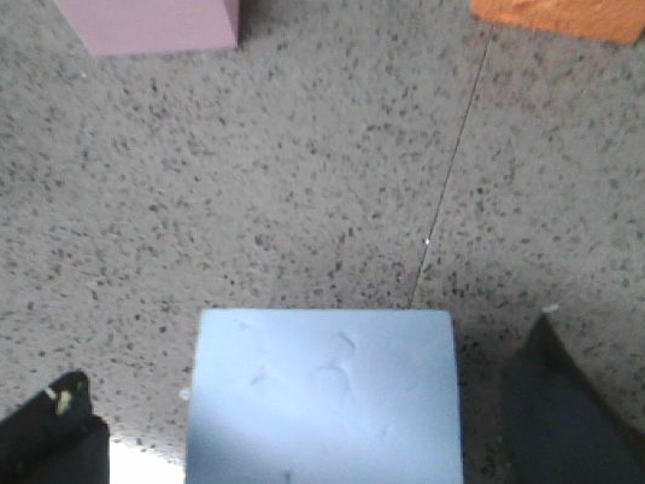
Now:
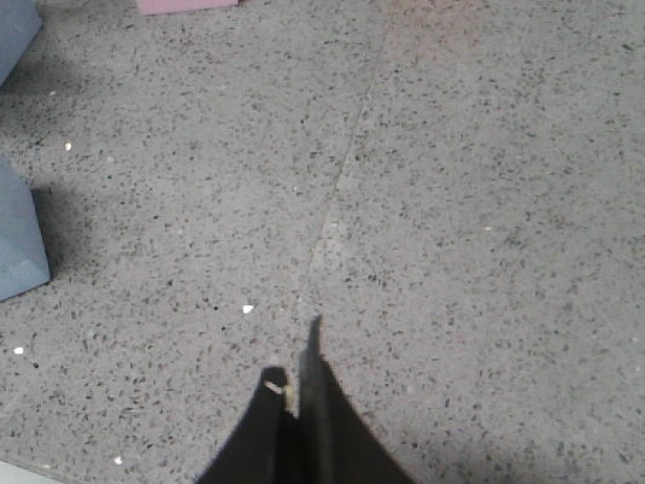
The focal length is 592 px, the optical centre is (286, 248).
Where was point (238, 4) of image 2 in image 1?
[237, 46]
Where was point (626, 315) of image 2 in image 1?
out of view
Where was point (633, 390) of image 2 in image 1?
out of view
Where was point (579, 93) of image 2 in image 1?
out of view
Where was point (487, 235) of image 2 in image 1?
out of view
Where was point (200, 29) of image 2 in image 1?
[180, 89]
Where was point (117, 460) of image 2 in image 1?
out of view
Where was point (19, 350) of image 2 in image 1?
out of view
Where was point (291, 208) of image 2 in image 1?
hidden
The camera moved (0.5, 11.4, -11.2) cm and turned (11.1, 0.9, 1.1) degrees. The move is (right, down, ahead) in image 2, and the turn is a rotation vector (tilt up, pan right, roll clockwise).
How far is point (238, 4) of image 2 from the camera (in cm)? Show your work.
In image 1: (237, 46)
Lens distortion: small
Without the rotation = (237, 46) rotated by (-11.1, -0.9, -1.1) degrees = (227, 168)
Shift in y = 168 - 4 = 164 px
Pixels from centre = 168 - 248 = -80 px
Depth = (focal length * move down - pixels from centre * move ahead) / shift = (592 * 11.4 - (-80) * (-11.2)) / 164 = (6748.8 - 896) / 164 = 5852.8 / 164 = 35.7 cm
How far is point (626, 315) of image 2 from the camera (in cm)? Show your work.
In image 1: out of view, so can't triangulate
Estimated depth ≈ 24.0 cm
